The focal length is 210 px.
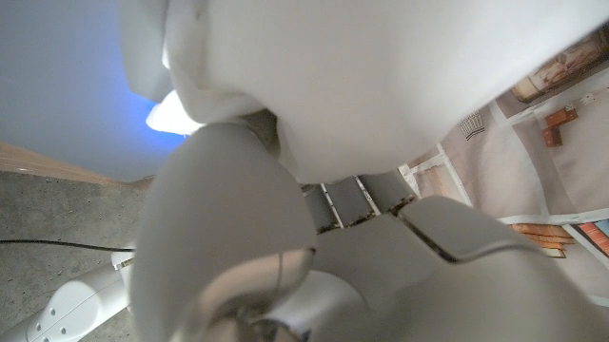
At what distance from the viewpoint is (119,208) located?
607mm

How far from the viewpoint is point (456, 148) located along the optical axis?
1.918ft

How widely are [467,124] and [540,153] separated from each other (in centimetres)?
15.1

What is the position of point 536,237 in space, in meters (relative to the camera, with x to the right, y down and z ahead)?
(0.516, 0.121, 0.462)

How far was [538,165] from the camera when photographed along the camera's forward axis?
1.401 ft

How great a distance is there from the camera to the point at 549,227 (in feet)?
1.417

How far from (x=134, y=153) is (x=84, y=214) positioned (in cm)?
57.8

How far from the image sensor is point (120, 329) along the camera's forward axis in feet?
2.108

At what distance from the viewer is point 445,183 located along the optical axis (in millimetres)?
650

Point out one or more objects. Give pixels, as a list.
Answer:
- cloth (382, 77)

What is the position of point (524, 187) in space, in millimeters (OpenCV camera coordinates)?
(492, 22, 463)

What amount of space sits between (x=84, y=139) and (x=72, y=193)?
0.629 m

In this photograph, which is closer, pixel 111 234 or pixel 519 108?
pixel 519 108

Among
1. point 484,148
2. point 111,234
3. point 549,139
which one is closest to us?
point 549,139

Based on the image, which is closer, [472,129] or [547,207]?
[547,207]

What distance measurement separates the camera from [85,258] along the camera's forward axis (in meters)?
0.566

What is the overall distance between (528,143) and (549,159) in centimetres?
4.3

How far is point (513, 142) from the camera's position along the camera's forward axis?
456 millimetres
